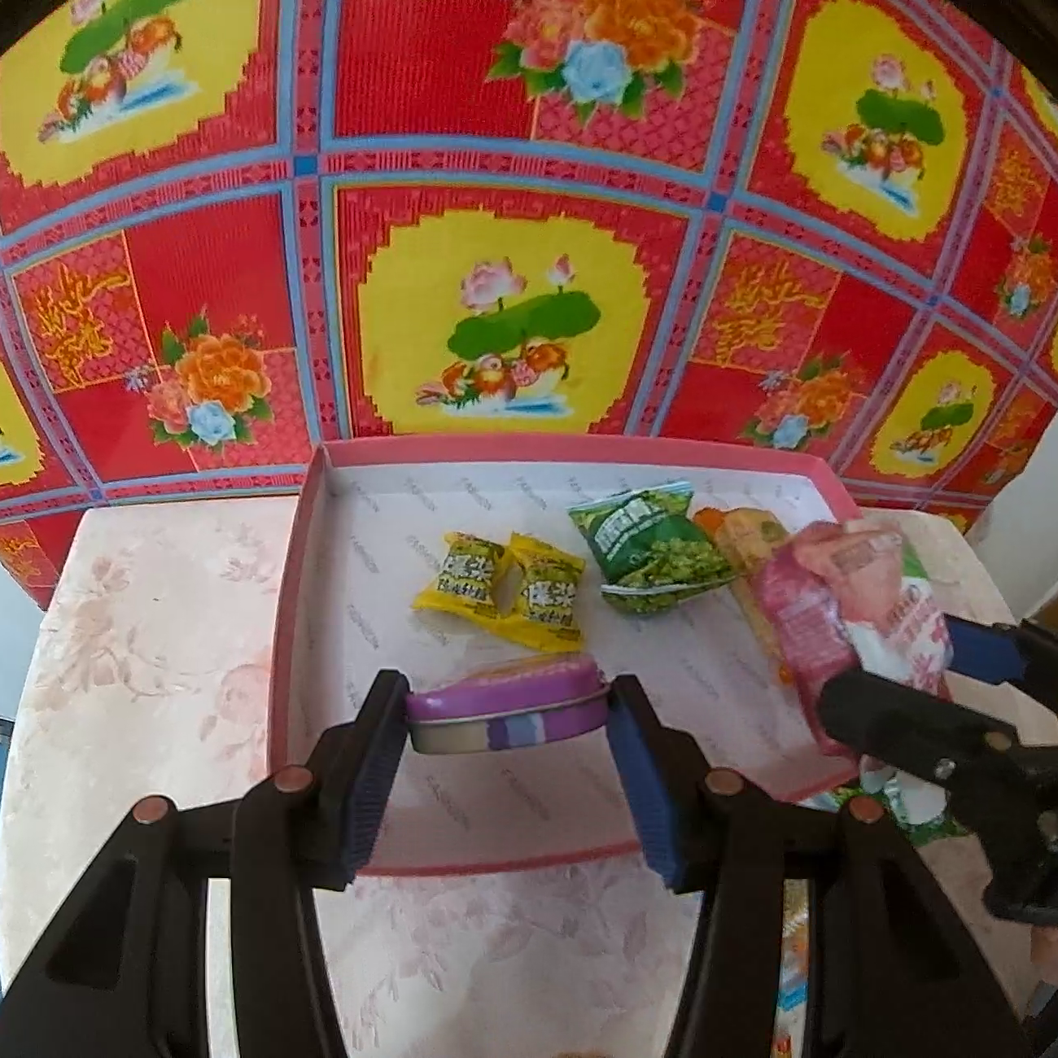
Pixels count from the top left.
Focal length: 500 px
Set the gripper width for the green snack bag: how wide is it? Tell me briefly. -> 4.6 centimetres
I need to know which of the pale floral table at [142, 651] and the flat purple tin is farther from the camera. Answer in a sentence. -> It would be the pale floral table.
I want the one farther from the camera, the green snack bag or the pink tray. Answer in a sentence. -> It would be the green snack bag.
